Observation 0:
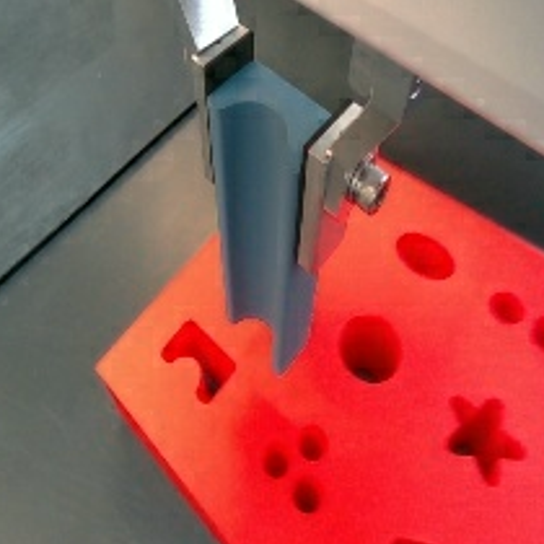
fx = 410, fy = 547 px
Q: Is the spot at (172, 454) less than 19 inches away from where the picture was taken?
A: Yes
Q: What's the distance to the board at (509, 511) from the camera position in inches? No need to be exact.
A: About 8 inches
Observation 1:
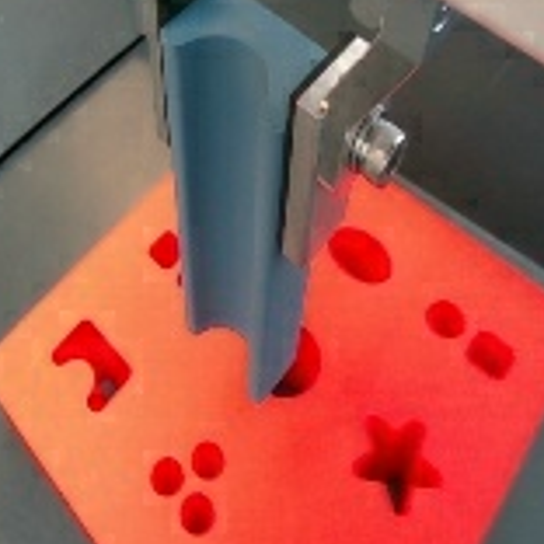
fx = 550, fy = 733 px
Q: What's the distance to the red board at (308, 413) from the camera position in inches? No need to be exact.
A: About 10 inches
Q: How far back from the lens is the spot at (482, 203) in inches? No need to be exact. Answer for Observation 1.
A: About 15 inches
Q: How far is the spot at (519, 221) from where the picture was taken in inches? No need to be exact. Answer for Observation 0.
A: About 13 inches
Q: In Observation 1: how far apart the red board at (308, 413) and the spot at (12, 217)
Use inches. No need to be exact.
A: About 10 inches
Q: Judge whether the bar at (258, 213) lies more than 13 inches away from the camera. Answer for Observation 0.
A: No
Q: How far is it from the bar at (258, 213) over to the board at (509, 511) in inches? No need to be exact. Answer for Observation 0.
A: About 6 inches
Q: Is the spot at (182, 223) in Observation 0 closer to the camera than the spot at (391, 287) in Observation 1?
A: No
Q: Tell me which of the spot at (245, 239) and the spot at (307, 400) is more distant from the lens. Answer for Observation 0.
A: The spot at (307, 400)
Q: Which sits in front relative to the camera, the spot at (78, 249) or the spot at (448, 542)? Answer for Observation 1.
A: The spot at (448, 542)
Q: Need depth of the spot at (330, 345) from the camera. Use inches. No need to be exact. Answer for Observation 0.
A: About 9 inches
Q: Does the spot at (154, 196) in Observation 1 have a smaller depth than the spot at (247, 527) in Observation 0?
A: No
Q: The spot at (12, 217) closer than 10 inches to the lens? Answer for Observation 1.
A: No
